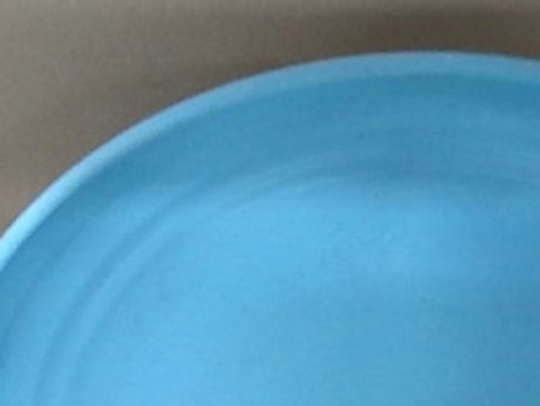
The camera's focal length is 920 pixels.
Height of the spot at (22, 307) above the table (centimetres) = 2
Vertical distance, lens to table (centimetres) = 16
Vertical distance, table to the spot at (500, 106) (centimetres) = 2
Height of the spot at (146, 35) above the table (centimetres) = 0
